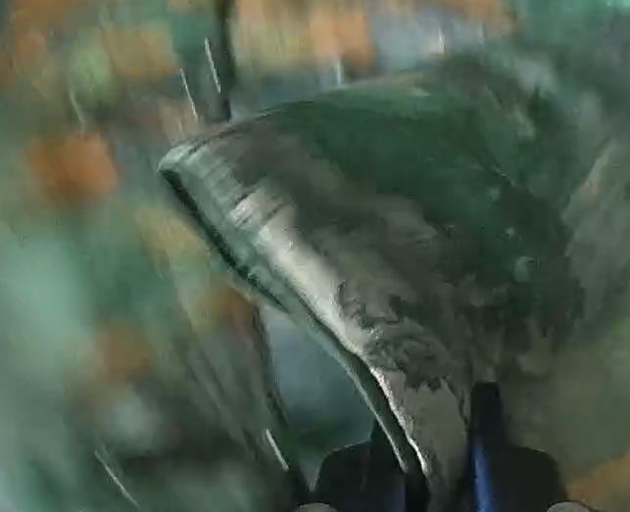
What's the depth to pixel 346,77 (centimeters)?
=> 16.1 cm
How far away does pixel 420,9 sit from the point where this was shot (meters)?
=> 0.172 m
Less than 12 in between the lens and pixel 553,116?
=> Yep
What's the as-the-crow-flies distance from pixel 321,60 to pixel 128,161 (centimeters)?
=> 6.0 cm
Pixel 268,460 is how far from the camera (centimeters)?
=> 12.7 cm
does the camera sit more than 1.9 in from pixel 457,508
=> Yep
